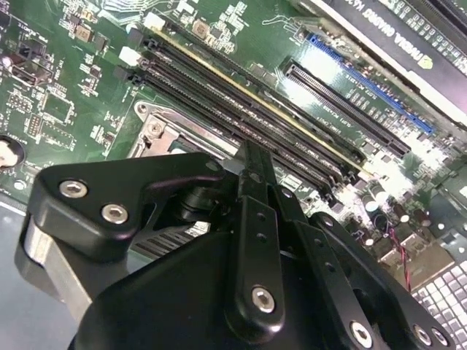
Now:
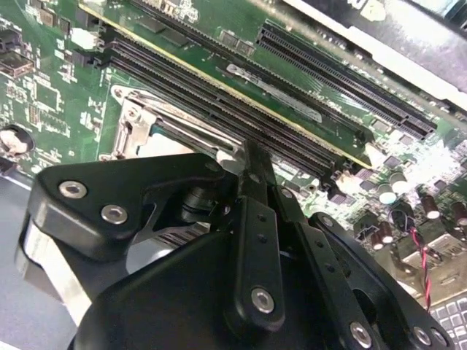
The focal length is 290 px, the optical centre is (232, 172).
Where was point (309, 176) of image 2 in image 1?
[308, 190]
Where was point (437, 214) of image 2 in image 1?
[407, 217]
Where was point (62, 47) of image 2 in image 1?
[90, 62]
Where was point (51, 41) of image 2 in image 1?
[79, 55]
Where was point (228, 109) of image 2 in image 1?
[249, 128]
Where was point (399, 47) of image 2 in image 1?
[437, 86]
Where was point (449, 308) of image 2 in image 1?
[421, 293]
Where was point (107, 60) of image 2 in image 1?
[142, 78]
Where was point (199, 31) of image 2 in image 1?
[232, 61]
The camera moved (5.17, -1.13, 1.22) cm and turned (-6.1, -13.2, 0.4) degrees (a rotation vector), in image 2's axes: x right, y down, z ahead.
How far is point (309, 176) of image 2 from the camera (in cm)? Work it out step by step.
Match in image 1: (308, 190)
Lens distortion: small
With the camera's turn undone = (308, 190) rotated by (6.1, 13.2, -0.4) degrees = (385, 158)
Shift in x = 385 - 309 = 76 px
Pixels from centre = 385 - 232 = 153 px
Depth = (focal length × move right - pixels from centre × move ahead) / shift = (290 × 5.17 - 153 × 1.22) / 76 = (1499.3 - 186.66) / 76 = 1312.64 / 76 = 17.3 cm
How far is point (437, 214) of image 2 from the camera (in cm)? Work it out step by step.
Match in image 1: (407, 217)
Lens distortion: small
With the camera's turn undone = (407, 217) rotated by (6.1, 13.2, -0.4) degrees = (512, 190)
Shift in x = 512 - 437 = 75 px
Pixels from centre = 512 - 232 = 280 px
Depth = (focal length × move right - pixels from centre × move ahead) / shift = (290 × 5.17 - 280 × 1.22) / 75 = (1499.3 - 341.6) / 75 = 1157.7 / 75 = 15.4 cm
